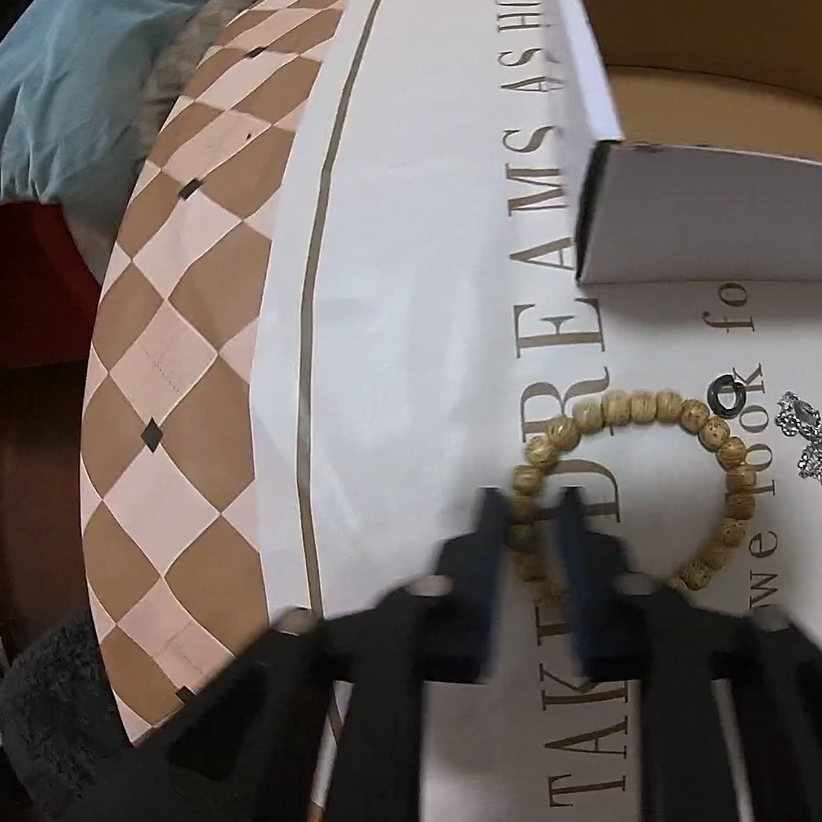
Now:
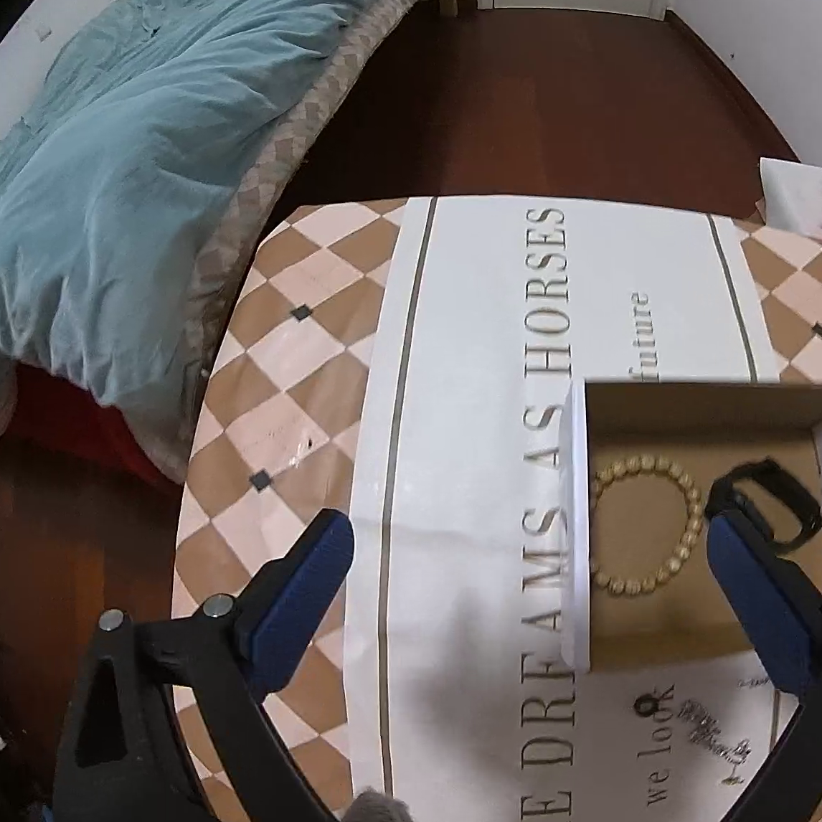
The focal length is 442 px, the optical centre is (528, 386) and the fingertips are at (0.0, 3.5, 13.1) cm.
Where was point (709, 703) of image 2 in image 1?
[820, 404]
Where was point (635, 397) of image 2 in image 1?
out of view
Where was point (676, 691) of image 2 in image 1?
[766, 376]
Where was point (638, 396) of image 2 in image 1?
out of view
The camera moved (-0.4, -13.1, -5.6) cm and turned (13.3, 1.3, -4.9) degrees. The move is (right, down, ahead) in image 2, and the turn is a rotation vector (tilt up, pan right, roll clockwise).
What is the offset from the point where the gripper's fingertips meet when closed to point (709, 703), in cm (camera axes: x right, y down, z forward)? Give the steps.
Match in image 1: (820, 404)
Lens distortion: too large to triangulate
Estimated depth ~ 18.3 cm
Right of the camera ~ 10.1 cm
Down from the camera ~ 17.7 cm
Offset = (right, down, depth) - fingertips = (10.1, 17.7, 18.3) - (0.0, 3.5, 13.1) = (10.1, 14.2, 5.2) cm
If I closed now, would that point be between the fingertips? no
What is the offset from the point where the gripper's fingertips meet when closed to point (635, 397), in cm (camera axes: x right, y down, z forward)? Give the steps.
Match in image 1: out of view, so can't triangulate
Estimated depth ~ 19.7 cm
Right of the camera = (x - centre x) * depth / focal length = (635 - 528) * 19.7 / 442 = 4.8 cm
Down from the camera = (y - centre y) * depth / focal length = (397 - 386) * 19.7 / 442 = 0.5 cm
Offset = (right, down, depth) - fingertips = (4.8, 0.5, 19.7) - (0.0, 3.5, 13.1) = (4.8, -3.0, 6.6) cm
If I closed now, would that point be between the fingertips? no
